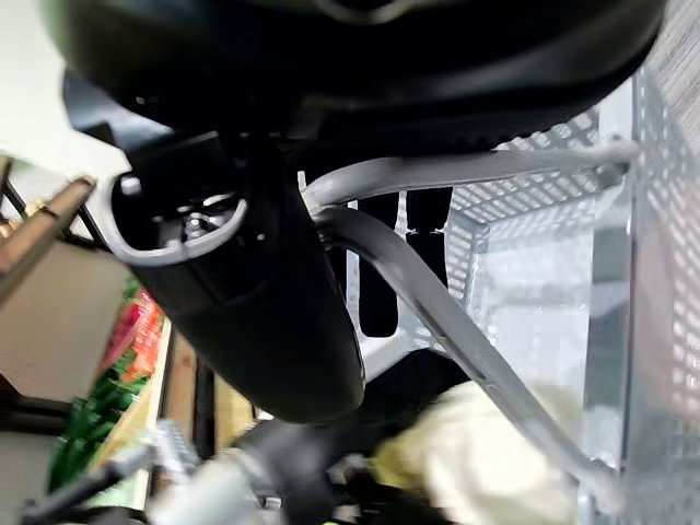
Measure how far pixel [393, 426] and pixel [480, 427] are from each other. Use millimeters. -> About 46 mm.
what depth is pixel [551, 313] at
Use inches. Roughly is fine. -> About 14 in.
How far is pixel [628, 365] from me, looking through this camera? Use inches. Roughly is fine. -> About 5 in.
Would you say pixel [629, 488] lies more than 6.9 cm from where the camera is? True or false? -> True.
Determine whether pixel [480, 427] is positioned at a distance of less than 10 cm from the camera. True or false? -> False.
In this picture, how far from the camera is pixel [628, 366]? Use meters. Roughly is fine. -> About 0.13 m.
